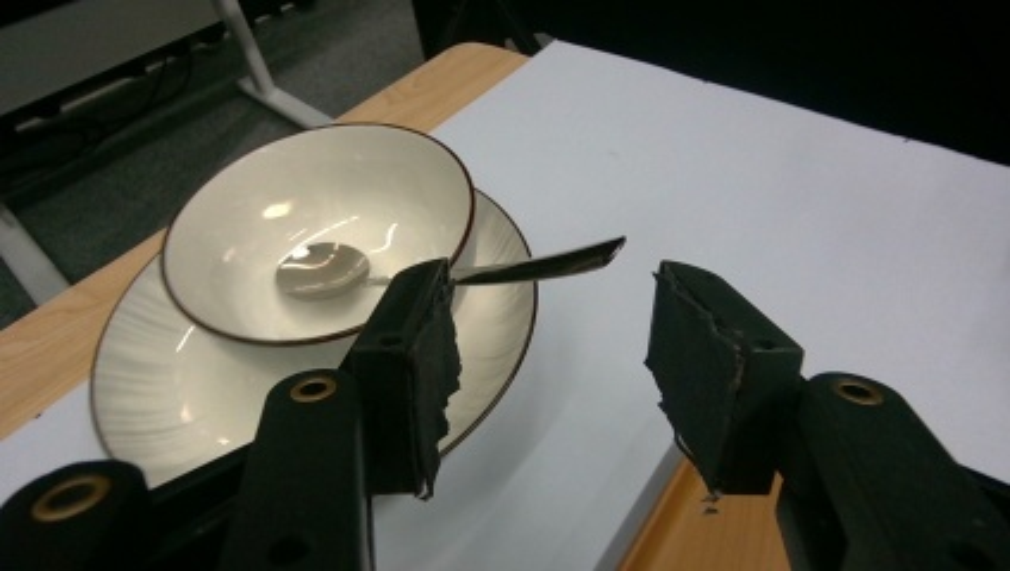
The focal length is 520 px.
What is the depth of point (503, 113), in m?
0.349
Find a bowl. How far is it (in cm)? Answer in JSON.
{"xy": [363, 186], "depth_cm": 22.8}
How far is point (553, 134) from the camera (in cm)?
32.9
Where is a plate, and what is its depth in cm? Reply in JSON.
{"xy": [184, 379], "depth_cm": 21.3}
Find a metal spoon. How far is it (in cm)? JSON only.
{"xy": [325, 270], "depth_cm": 22.3}
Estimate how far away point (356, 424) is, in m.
0.065
